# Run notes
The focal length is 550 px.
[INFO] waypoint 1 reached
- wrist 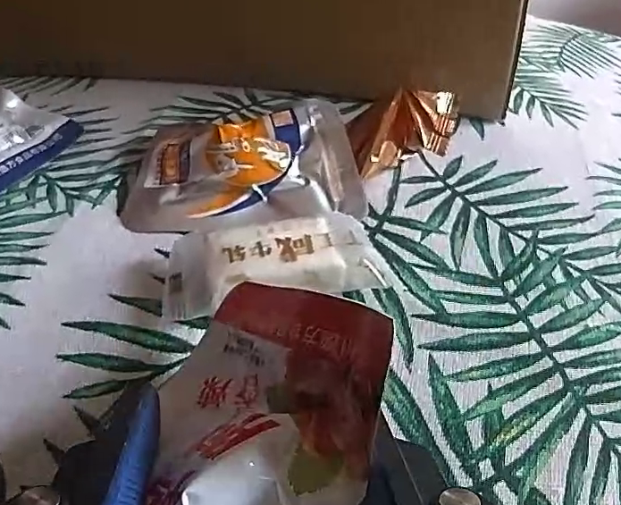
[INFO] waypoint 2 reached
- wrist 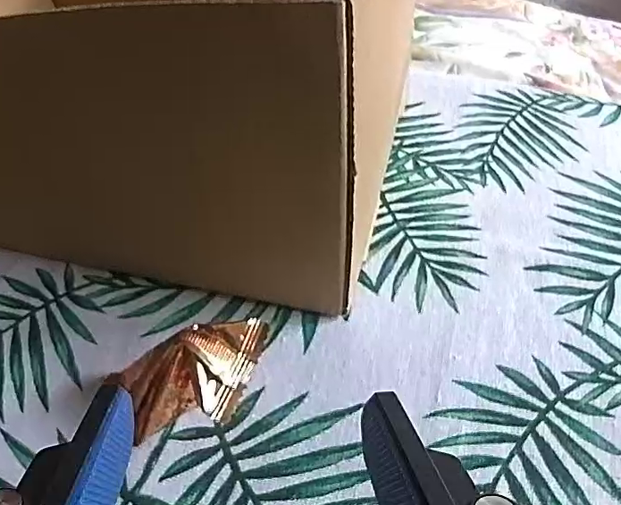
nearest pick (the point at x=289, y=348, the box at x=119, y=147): The box at x=119, y=147.
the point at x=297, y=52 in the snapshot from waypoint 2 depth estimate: 5.2 inches.
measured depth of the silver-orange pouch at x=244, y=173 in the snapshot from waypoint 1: 7.4 inches.
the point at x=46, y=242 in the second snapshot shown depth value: 8.8 inches.
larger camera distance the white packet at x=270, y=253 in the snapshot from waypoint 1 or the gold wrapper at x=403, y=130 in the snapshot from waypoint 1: The gold wrapper.
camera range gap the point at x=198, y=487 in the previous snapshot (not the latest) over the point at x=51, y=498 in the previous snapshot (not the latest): 0.8 inches.
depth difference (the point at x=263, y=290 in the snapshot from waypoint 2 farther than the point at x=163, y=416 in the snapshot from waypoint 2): 1.3 inches.
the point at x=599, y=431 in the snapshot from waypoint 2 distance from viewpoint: 6.6 inches.
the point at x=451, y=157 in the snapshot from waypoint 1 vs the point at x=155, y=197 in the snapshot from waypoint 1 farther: The point at x=451, y=157 in the snapshot from waypoint 1.
